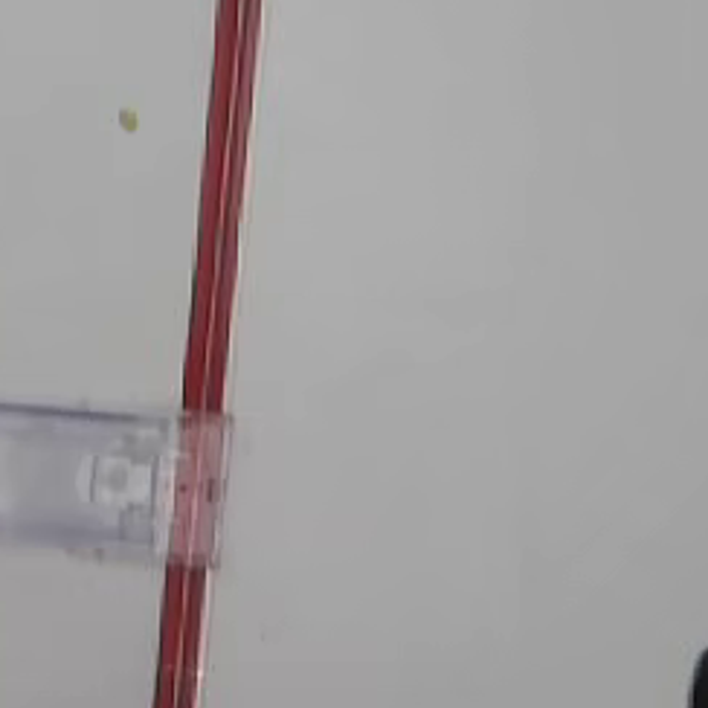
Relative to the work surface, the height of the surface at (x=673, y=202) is 0 millimeters.
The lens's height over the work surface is 339 millimeters.
